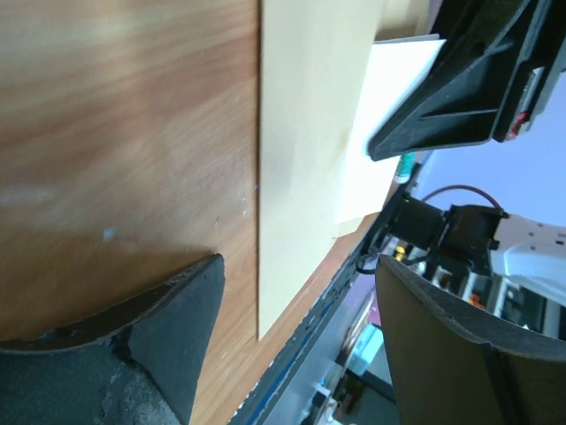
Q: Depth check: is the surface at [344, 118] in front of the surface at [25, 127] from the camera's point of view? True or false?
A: False
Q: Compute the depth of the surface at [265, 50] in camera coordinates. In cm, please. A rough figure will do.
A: Depth: 12 cm.
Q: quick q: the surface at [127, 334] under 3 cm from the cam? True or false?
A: False
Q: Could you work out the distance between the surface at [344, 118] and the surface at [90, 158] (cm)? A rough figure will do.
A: Roughly 14 cm.
